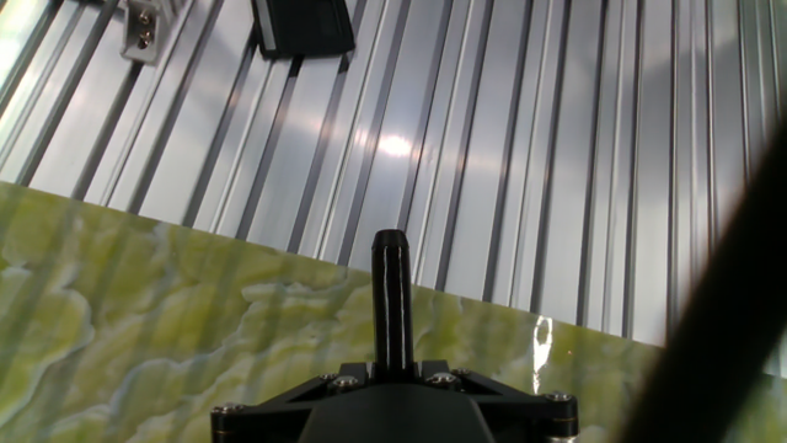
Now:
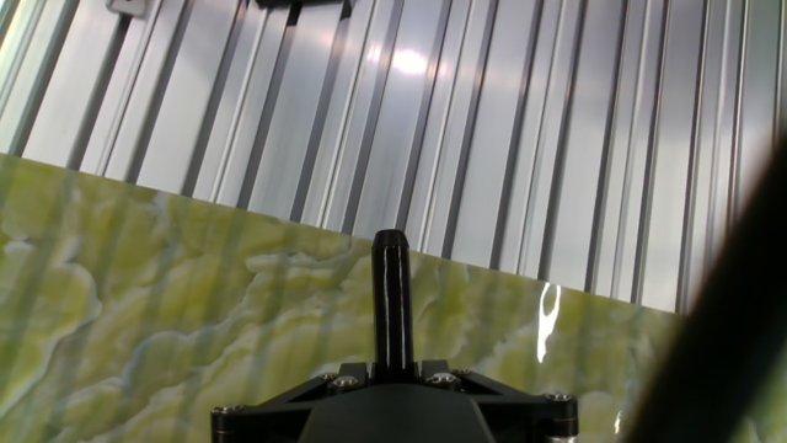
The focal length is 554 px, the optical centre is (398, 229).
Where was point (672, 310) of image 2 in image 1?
[662, 345]
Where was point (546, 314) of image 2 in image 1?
[539, 345]
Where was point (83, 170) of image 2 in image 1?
[86, 201]
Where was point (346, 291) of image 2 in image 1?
[341, 320]
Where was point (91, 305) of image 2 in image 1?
[84, 331]
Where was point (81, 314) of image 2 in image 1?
[74, 340]
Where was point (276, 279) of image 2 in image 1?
[271, 309]
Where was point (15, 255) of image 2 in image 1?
[12, 280]
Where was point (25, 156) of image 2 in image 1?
[31, 187]
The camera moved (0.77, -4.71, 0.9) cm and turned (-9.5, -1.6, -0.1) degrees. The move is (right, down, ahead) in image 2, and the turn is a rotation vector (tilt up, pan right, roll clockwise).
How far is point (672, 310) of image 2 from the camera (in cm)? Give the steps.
Same point in image 1: (662, 345)
Lens distortion: small
Corrected for the turn = (662, 345) rotated by (9.5, 1.6, 0.1) degrees = (675, 253)
Parallax in y = 253 - 310 = -57 px
Pixels from centre = 253 - 229 = 24 px
Depth = (focal length * move down - pixels from centre * move ahead) / parallax = (554 * (-4.71) - 24 * 0.9) / (-57) = (-2609.34 - 21.6) / (-57) = -2630.94 / (-57) = 46.2 cm
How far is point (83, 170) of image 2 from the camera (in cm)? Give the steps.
Same point in image 1: (86, 201)
Lens distortion: small
Corrected for the turn = (86, 201) rotated by (9.5, 1.6, 0.1) degrees = (100, 108)
Parallax in y = 108 - 170 = -62 px
Pixels from centre = 108 - 229 = -121 px
Depth = (focal length * move down - pixels from centre * move ahead) / parallax = (554 * (-4.71) - (-121) * 0.9) / (-62) = (-2609.34 - (-108.9)) / (-62) = -2500.44 / (-62) = 40.3 cm
